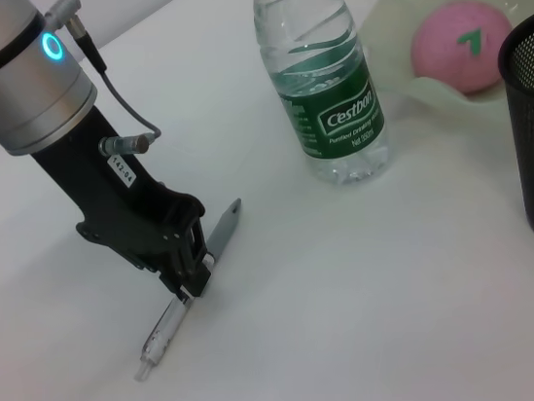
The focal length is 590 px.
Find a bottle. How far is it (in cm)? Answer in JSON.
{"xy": [320, 76], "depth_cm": 35.1}
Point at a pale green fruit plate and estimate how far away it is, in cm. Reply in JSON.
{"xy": [415, 23], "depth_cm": 45.3}
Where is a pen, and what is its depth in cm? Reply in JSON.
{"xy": [166, 334], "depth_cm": 37.0}
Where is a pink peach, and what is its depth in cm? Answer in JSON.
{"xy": [461, 45], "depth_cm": 39.1}
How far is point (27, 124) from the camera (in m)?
0.277
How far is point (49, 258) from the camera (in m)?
0.503
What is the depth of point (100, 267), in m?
0.464
